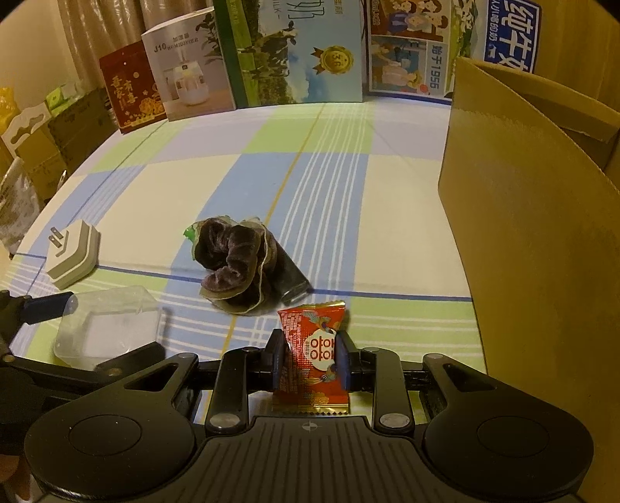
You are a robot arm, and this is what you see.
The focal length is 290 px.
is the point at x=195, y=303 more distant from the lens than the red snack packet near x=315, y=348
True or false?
True.
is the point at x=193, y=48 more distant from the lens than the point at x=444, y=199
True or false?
True.
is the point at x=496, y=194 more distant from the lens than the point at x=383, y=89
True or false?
False.
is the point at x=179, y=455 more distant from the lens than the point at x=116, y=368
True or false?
False.
